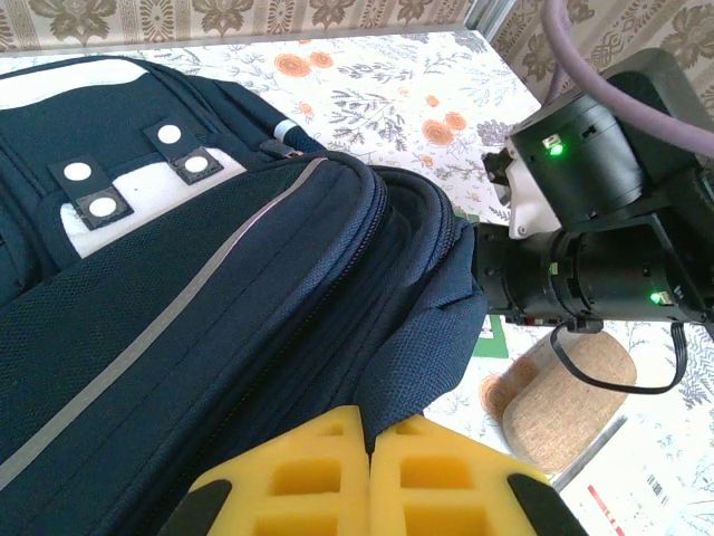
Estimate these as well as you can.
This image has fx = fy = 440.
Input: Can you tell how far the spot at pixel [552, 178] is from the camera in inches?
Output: About 7.9 in.
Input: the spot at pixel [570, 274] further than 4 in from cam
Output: Yes.
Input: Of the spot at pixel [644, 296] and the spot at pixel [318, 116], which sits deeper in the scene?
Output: The spot at pixel [318, 116].
